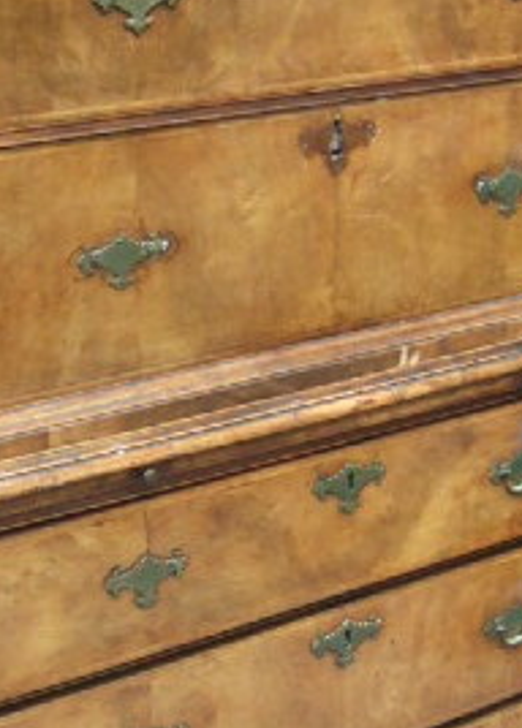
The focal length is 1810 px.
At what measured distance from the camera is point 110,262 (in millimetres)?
1687

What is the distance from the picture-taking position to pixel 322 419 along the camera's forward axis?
187 cm

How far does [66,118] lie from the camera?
5.30 ft

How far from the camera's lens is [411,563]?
2047mm

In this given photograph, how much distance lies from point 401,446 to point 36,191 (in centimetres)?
56

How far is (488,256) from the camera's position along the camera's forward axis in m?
2.00

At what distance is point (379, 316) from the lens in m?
1.93

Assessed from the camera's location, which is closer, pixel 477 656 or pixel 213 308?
pixel 213 308

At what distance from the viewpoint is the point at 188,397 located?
177cm

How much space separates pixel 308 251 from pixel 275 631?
1.36ft

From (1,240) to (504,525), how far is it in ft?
2.55

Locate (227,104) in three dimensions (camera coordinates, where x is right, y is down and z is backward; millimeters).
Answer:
(-32, -248, -1718)

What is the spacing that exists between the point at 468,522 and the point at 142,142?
25.9 inches

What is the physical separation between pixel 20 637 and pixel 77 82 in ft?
1.75

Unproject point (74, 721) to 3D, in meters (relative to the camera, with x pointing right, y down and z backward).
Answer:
(-0.18, 0.35, -1.81)

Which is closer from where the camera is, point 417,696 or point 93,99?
point 93,99

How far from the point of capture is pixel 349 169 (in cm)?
184

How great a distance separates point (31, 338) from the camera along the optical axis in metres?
1.66

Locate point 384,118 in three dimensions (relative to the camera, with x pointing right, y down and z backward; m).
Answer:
(0.13, -0.25, -1.85)
